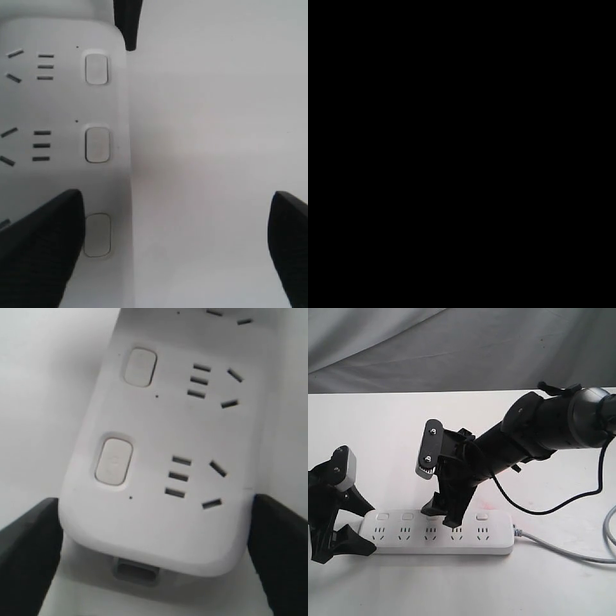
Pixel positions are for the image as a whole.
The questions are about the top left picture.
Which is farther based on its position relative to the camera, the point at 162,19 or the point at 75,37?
the point at 162,19

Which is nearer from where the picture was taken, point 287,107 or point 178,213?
point 178,213

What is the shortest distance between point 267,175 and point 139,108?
3.47 inches

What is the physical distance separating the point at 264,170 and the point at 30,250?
15.0 centimetres

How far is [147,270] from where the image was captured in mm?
169

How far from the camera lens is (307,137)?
20.2 cm

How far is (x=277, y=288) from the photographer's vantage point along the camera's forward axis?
0.099m

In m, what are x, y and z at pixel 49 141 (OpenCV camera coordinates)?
(-0.049, -0.006, 0.153)

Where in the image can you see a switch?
(97,234)

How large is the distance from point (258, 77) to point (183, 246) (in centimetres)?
12.1

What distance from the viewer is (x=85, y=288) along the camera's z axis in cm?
13.9

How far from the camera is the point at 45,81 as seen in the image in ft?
0.529

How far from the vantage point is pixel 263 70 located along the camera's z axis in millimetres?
211

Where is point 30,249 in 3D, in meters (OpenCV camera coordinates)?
(-0.029, 0.023, 0.079)

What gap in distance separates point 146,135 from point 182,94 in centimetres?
3.6

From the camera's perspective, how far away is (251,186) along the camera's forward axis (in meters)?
0.188

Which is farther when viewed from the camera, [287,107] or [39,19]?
[287,107]

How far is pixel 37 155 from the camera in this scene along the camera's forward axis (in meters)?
0.150
